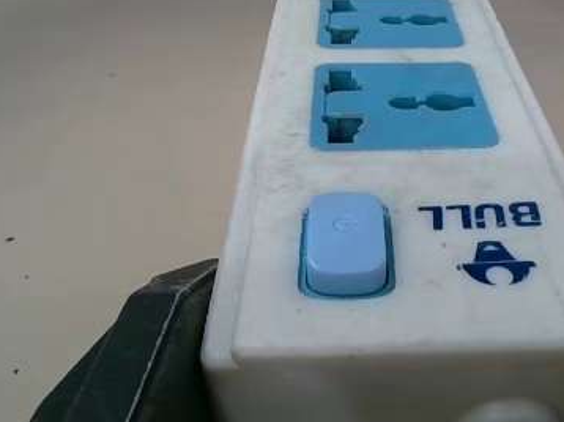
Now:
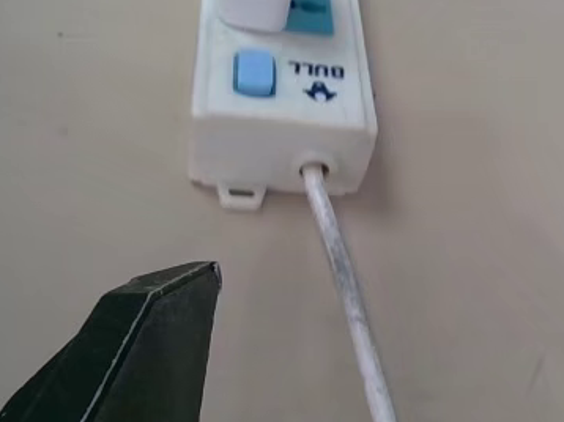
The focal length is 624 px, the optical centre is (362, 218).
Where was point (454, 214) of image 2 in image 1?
out of view
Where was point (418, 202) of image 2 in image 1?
out of view
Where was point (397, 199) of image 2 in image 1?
out of view
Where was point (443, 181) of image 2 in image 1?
out of view
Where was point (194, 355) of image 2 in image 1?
on the gripper
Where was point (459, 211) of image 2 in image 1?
out of view
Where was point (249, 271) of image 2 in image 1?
out of view
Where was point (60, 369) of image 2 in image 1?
on the gripper
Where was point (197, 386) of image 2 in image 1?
on the gripper
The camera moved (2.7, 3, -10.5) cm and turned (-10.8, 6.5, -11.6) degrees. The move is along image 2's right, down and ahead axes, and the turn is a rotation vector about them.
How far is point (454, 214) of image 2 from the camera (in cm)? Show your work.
Match in image 1: out of view, so can't triangulate
Estimated depth ~ 22.8 cm
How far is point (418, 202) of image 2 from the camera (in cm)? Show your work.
Match in image 1: out of view, so can't triangulate
Estimated depth ~ 22.8 cm
